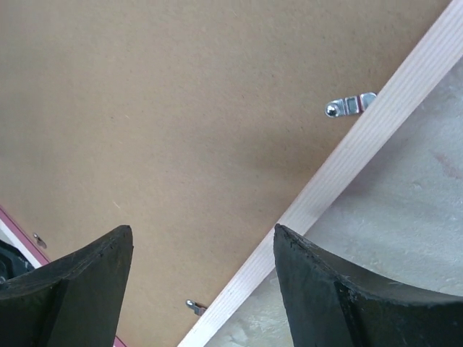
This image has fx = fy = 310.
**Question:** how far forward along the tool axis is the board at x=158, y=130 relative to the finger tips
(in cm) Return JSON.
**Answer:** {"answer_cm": 9.2}

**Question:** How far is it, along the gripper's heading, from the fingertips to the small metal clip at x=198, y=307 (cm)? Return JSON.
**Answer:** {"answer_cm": 1.2}

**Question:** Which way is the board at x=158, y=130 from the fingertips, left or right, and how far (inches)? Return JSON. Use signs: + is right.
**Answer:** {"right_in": -1.2}

